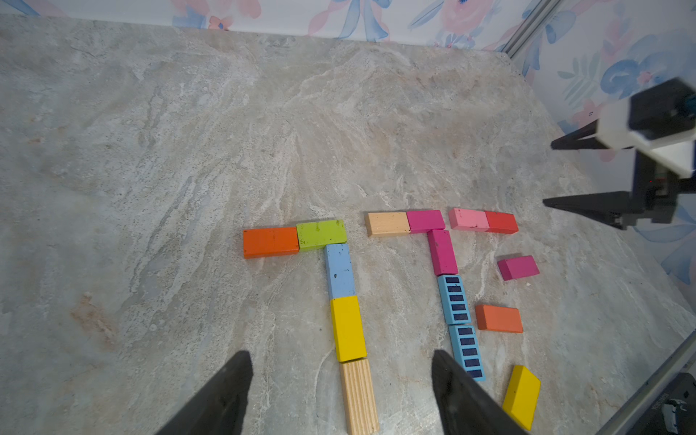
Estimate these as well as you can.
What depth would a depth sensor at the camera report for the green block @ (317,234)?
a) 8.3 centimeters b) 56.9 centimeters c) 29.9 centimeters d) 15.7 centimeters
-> c
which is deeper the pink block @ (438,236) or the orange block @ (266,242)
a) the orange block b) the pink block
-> b
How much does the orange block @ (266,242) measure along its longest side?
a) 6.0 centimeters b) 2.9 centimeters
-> a
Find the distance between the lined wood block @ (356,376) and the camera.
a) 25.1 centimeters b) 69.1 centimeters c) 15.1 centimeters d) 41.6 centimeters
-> a
